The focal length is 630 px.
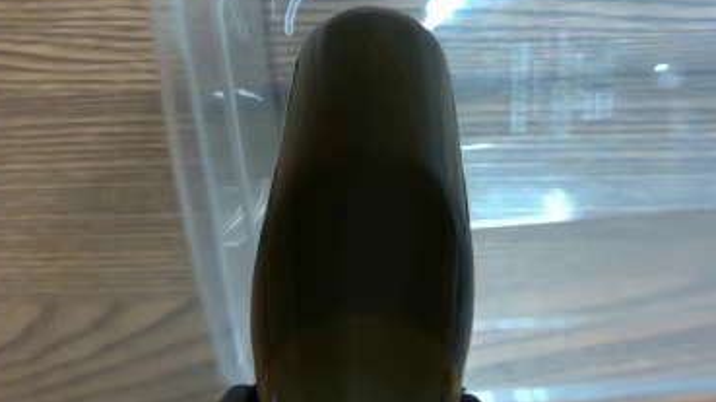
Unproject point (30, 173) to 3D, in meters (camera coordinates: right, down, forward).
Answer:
(-0.132, -0.011, 0.251)

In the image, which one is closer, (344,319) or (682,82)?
(344,319)

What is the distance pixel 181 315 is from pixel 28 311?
6.7 centimetres

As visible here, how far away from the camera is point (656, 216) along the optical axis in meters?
0.262

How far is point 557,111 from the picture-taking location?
0.804 ft

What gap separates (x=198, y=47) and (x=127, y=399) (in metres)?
0.166

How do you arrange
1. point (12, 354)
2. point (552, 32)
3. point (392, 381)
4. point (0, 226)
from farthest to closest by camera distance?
point (12, 354) → point (0, 226) → point (552, 32) → point (392, 381)

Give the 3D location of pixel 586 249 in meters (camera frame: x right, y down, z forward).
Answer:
(0.097, 0.020, 0.267)

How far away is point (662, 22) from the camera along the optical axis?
0.766 feet

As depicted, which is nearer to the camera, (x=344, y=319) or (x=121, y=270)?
(x=344, y=319)

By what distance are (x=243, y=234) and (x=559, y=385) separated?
160mm

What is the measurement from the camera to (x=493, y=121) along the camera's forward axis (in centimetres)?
24.6

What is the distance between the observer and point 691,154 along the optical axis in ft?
0.827

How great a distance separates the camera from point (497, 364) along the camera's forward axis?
28.7 cm

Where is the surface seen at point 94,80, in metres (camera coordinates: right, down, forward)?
(-0.100, -0.046, 0.238)

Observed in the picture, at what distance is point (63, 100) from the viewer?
24.0 centimetres

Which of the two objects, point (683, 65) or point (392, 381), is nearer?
point (392, 381)

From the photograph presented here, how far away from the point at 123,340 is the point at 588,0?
0.237 meters

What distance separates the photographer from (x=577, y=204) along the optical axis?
0.259 m

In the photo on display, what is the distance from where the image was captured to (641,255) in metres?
0.268

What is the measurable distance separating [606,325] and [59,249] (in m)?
0.239

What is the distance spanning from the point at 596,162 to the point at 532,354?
92 millimetres

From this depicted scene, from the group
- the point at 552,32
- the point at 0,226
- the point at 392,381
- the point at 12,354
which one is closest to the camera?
the point at 392,381
